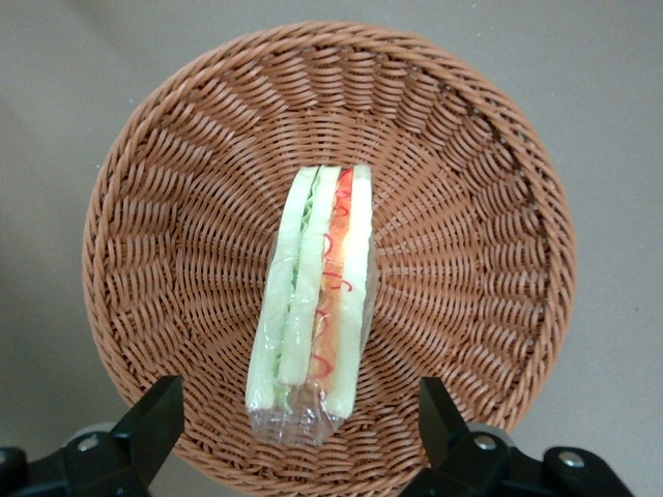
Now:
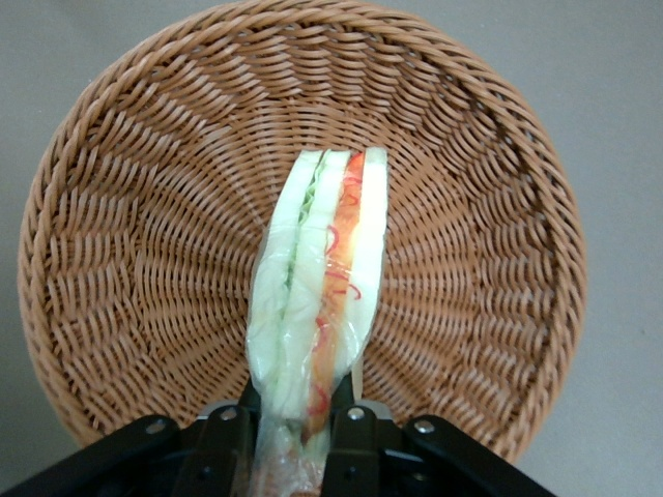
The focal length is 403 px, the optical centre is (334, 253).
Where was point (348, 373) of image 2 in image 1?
moved
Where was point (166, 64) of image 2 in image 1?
[201, 87]
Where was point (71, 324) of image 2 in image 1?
[127, 314]
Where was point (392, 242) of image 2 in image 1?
[401, 234]
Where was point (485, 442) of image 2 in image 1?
[488, 410]
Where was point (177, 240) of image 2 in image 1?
[212, 239]
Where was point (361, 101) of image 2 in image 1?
[370, 110]
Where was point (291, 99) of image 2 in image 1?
[308, 110]
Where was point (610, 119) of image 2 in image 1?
[600, 115]
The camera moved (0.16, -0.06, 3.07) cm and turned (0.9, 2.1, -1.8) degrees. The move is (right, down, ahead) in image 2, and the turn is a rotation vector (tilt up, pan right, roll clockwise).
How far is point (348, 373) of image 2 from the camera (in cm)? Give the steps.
Same point in image 1: it moved, so can't triangulate
Depth ≈ 14.1 cm
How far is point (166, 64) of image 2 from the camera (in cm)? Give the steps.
Same point in image 1: (201, 87)
Lens distortion: small
Without the rotation = (201, 87) rotated by (-0.9, -2.1, 1.8) degrees = (191, 88)
Disparity in x = 191 - 166 = 25 px
Pixels from centre = 191 - 334 = -143 px
Depth = (focal length * move right - pixels from centre * move ahead) / disparity = (403 * 0.16 - (-143) * 3.07) / 25 = (64.48 - (-439.01)) / 25 = 503.49 / 25 = 20.1 cm
